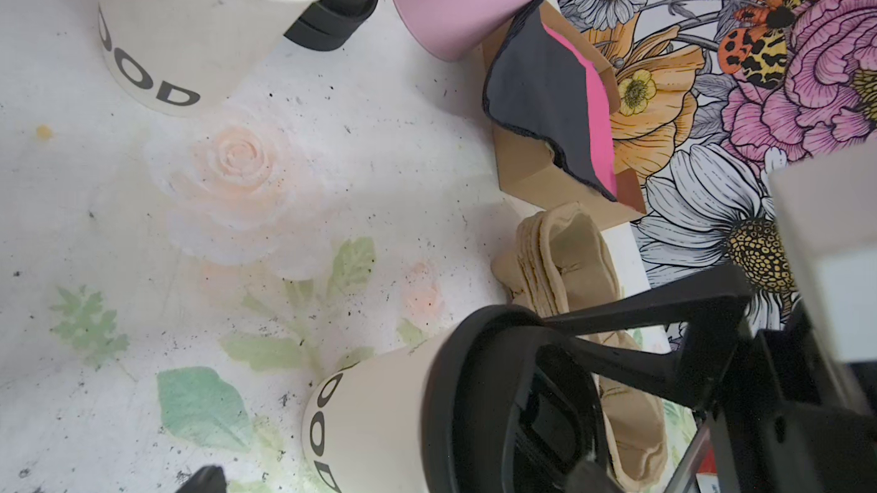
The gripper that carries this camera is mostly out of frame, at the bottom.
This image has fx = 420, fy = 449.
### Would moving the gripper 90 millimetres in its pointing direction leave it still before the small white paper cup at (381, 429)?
No

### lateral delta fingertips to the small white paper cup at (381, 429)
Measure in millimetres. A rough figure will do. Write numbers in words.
Nine millimetres to the left

